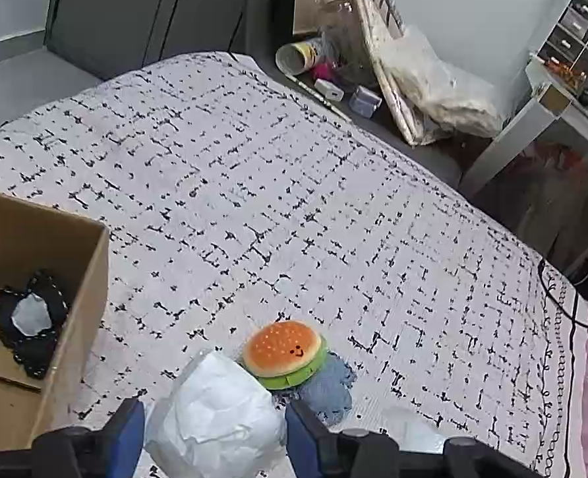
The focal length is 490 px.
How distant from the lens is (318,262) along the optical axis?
47.2cm

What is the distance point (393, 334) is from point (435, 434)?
0.104 meters

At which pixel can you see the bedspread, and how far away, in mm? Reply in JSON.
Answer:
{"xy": [287, 197], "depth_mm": 536}

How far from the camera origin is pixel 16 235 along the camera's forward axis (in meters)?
0.278

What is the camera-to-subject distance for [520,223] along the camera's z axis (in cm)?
100.1

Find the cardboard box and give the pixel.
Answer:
[84,315]

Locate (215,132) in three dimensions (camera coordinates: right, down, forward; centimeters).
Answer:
(-9.0, -12.8, 56.9)

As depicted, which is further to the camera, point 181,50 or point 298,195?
point 181,50

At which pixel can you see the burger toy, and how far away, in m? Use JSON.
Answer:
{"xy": [285, 352], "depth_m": 0.333}

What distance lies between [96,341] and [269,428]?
9.28 inches

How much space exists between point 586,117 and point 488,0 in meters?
0.506

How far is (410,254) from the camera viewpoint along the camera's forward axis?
551 millimetres

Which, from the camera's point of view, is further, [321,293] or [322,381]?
[321,293]

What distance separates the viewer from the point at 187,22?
1.294 metres

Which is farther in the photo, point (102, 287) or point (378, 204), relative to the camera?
point (378, 204)

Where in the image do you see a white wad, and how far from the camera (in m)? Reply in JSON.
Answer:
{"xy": [214, 427], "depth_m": 0.131}

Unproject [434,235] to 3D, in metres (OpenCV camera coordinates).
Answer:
(0.176, -0.007, 0.597)

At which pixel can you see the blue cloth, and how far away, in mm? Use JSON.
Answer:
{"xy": [330, 388], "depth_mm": 350}

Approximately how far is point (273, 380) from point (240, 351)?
4.6 centimetres

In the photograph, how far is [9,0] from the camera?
1.243 metres

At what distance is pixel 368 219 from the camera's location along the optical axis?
22.30 inches

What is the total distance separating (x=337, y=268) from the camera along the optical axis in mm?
477
